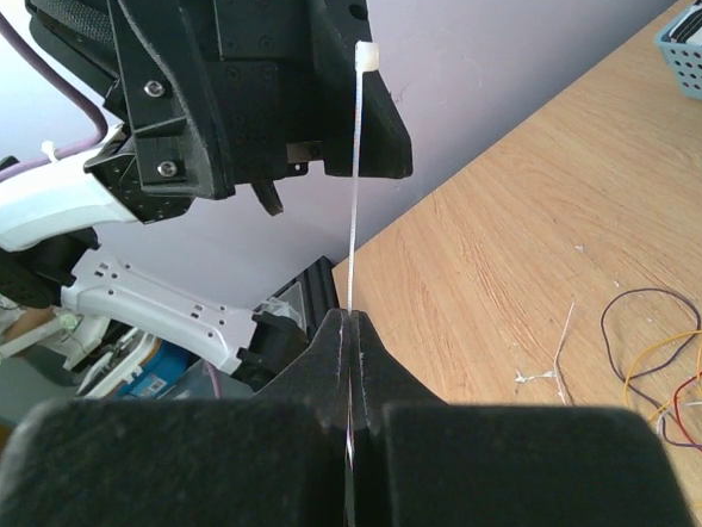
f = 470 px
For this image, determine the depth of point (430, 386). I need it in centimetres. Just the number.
52.3

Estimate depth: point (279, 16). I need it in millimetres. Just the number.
190

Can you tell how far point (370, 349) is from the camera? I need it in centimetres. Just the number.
10.6

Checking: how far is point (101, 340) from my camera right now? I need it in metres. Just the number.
1.379

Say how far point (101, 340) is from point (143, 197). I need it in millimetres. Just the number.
1221

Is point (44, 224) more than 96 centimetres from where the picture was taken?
no

